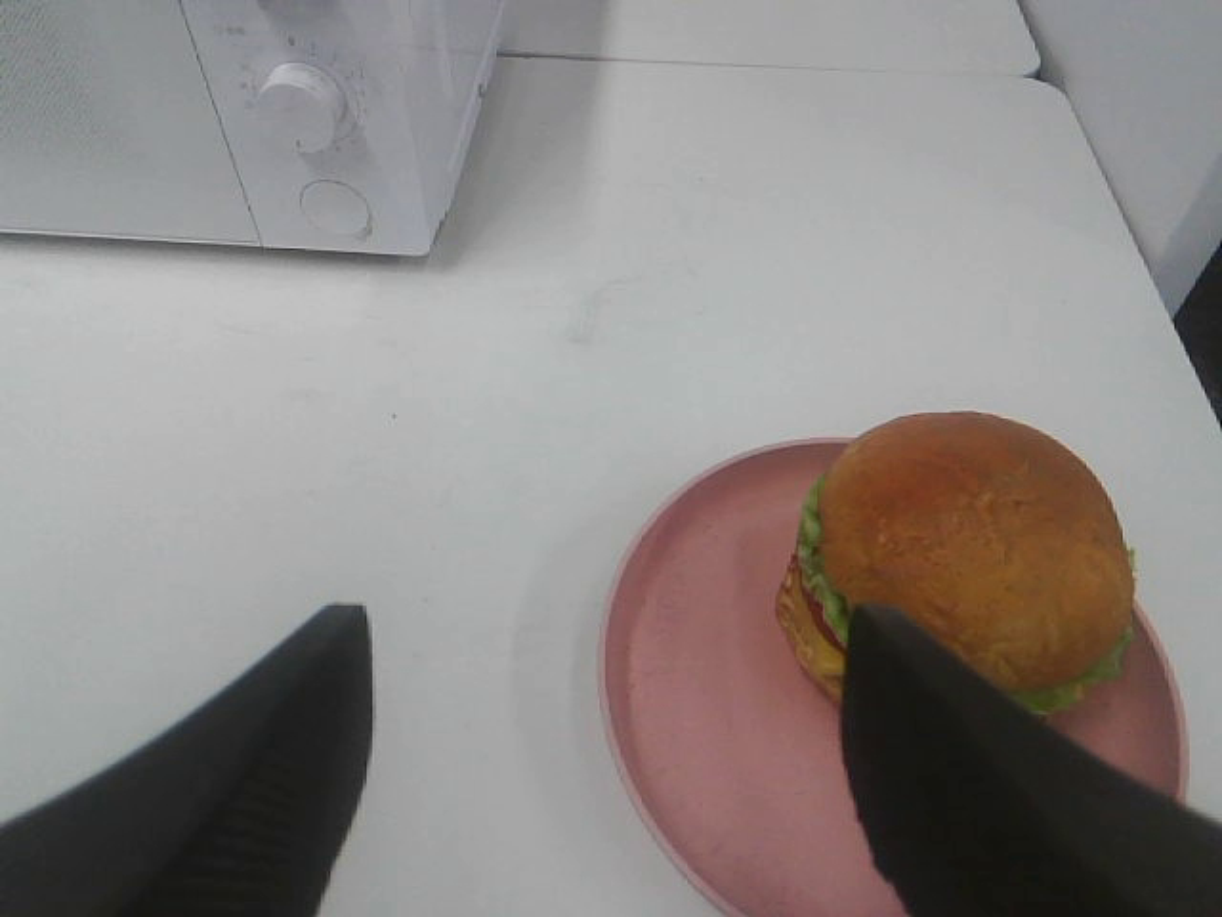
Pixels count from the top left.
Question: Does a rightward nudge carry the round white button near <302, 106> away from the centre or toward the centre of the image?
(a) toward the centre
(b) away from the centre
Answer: a

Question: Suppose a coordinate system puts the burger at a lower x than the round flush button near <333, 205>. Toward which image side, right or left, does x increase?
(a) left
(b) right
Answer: a

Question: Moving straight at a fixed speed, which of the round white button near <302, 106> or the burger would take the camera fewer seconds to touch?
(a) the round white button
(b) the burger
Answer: b

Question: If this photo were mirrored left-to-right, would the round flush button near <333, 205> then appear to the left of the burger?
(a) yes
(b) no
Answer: b

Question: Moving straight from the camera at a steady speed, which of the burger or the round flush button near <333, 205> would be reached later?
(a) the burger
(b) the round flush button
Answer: b

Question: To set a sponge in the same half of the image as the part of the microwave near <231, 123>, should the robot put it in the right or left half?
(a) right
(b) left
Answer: b

